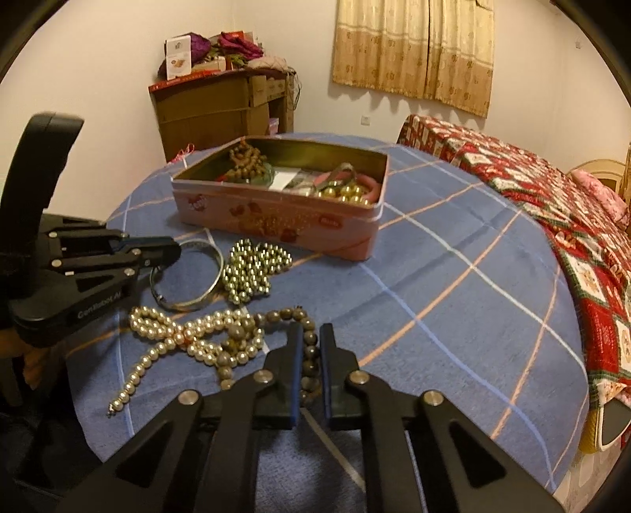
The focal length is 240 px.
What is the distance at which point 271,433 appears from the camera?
0.09 meters

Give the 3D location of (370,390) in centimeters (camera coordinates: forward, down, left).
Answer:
(6.5, 3.6, -1.9)

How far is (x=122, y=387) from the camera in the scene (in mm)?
96

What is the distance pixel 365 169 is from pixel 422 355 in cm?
23.1

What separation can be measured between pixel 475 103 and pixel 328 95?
141.0 cm

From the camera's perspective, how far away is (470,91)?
135.6 cm

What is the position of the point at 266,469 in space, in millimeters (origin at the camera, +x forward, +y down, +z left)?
(80, 90, 19)

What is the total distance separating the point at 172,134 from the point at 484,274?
1.51 m

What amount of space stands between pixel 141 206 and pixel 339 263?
246mm

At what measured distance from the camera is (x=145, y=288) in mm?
157

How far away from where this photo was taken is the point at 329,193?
0.693 ft

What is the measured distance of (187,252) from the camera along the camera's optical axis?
0.628 feet

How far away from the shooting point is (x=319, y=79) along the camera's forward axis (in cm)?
167.2

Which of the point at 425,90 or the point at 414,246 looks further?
the point at 425,90

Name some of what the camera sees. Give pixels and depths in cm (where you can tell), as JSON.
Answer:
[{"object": "red patchwork quilt", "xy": [552, 205]}, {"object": "silver bangle", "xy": [205, 292]}, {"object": "brown bead bracelet", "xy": [308, 343]}, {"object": "pink tin box", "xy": [276, 221], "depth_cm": 18.7}, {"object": "pearl necklace", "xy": [166, 332]}]

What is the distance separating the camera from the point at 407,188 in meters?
0.29

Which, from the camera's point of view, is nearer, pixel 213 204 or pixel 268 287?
pixel 268 287

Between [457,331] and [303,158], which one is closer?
[457,331]
